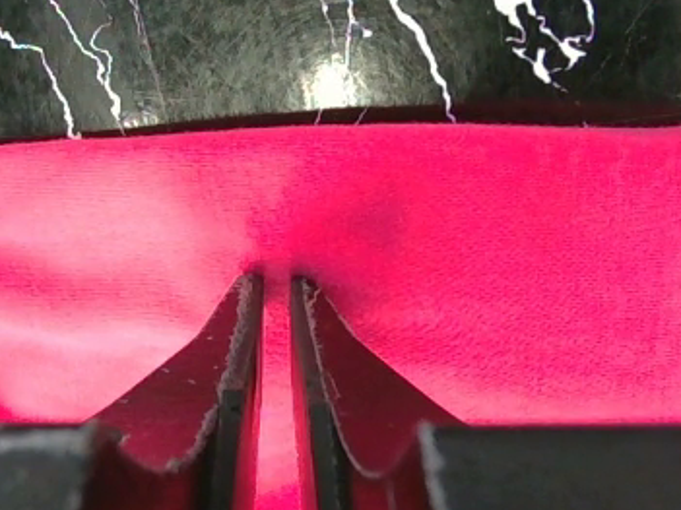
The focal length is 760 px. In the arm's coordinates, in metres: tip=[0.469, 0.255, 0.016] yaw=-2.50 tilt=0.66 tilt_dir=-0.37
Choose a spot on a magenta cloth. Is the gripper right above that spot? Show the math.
Magenta cloth: at (550, 276)
Going straight down, the gripper lands at: (274, 297)
Offset right in the picture ≈ 0.050 m
Offset up in the picture ≈ 0.012 m
Picture right, in the arm's axes = (cos(yaw), sin(yaw)) = (cos(-2.50), sin(-2.50)) = (-0.801, -0.598)
Picture up, in the arm's axes = (-sin(yaw), cos(yaw)) = (0.598, -0.801)
Move = offset right · picture right + offset up · picture up = 0.050 · (-0.801, -0.598) + 0.012 · (0.598, -0.801) = (-0.033, -0.040) m
Target = tip + move = (0.469, 0.255) + (-0.033, -0.040) = (0.436, 0.215) m
Distance to move = √((-0.033)² + (-0.040)²) = 0.052 m
Lined up (within 0.02 m)? 0.052 ≥ 0.02, so no
